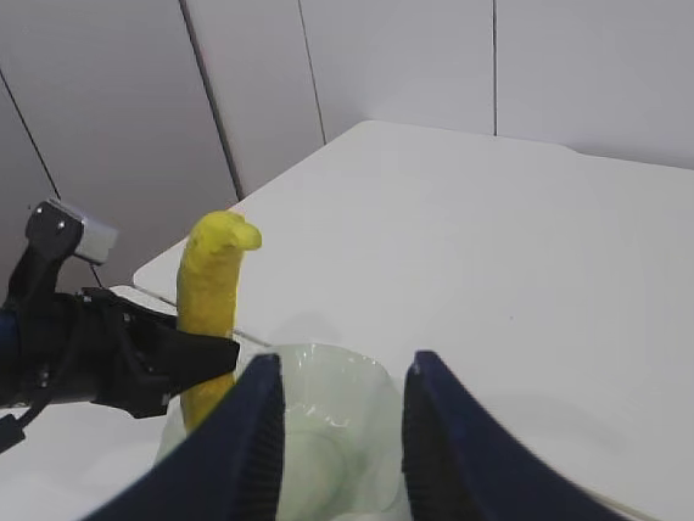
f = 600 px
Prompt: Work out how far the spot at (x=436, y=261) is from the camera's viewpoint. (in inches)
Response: 30.7 in.

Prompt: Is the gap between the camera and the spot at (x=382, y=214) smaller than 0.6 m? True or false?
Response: False.

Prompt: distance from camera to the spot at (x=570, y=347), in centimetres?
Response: 61.7 cm.

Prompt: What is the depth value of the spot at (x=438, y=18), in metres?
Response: 1.007 m.

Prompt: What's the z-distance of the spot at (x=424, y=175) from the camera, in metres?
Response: 0.983 m.

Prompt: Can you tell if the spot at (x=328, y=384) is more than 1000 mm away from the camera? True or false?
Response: False.

